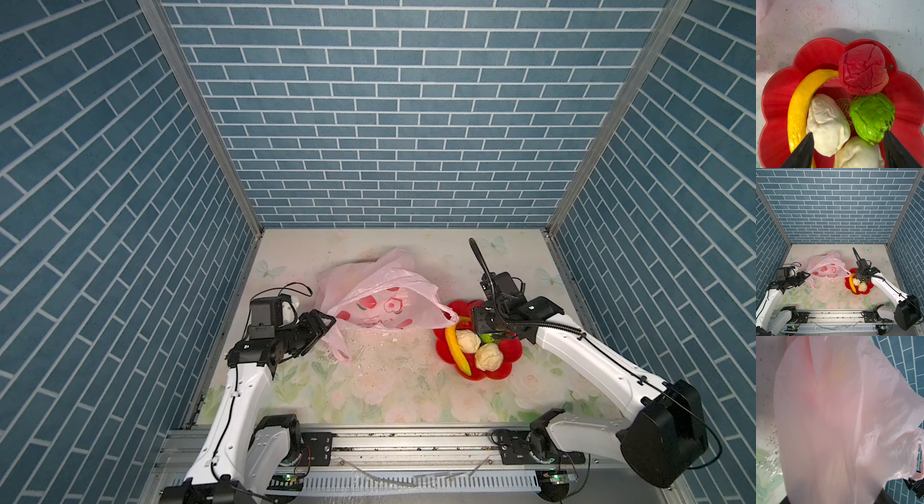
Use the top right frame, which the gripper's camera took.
**Question:** To line the hand up with the red fruit at column 863, row 69, how far left or right, and how far up or down? I need it in centimeters. Reply in plain English.
**Answer:** Shift 2.1 cm to the right and 2.9 cm up.

**Question:** how much left or right till im lined up with the red flower-shaped plate at column 909, row 107
I need it in centimeters. Reply in plain English.
**Answer:** Around 10.2 cm to the right.

**Question:** How far does the hand have to reach forward to get level with the banana at column 799, row 107? I need it in centimeters. Reply in plain English.
**Answer:** Roughly 6.3 cm.

